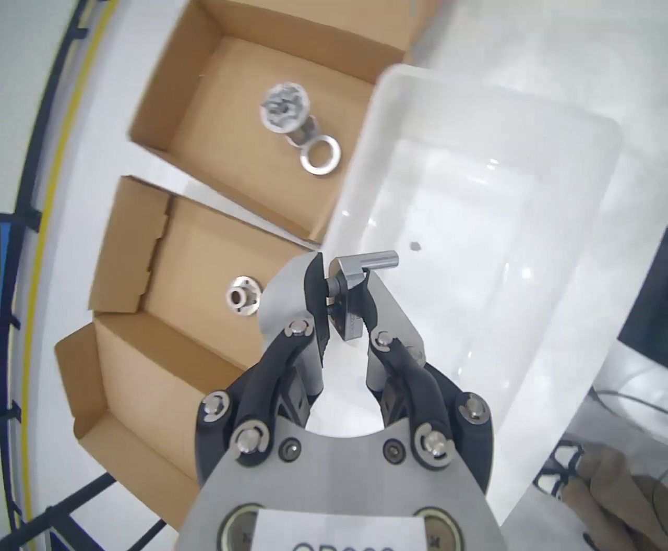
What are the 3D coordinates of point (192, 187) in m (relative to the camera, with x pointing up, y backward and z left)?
(0.140, -0.381, 0.210)

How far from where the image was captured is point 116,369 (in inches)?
14.67

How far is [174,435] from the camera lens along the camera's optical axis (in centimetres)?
36.6

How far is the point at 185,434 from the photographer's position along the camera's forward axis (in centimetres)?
35.5

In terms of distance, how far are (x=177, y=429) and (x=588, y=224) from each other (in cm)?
58.2

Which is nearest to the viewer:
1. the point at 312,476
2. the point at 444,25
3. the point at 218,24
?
the point at 312,476

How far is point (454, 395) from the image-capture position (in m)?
0.076

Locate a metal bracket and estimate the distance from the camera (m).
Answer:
[349, 272], 0.126 m

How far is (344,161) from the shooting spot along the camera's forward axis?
30.3 cm

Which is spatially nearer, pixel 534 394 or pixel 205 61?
pixel 534 394

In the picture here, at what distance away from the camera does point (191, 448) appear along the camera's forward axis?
0.365 m

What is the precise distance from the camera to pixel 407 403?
0.071 m

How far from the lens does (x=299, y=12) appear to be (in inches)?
9.46

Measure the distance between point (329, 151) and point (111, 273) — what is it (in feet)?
1.181

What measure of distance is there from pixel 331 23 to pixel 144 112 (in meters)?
0.264

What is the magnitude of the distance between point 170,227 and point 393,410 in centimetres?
41.2

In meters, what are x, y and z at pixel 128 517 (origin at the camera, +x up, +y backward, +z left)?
(-1.201, -1.108, 0.996)

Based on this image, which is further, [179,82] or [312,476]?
[179,82]
